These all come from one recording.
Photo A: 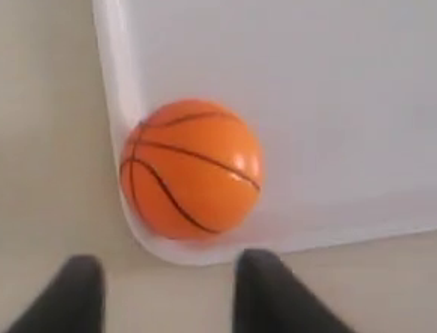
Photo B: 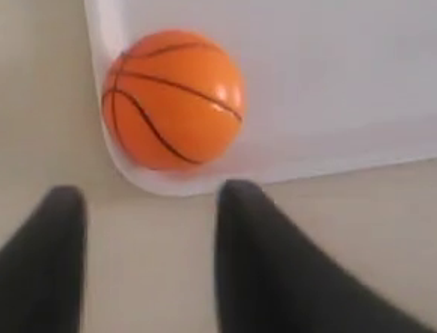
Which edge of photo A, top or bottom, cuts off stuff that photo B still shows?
bottom
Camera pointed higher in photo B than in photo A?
no
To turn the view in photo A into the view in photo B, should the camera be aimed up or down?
down
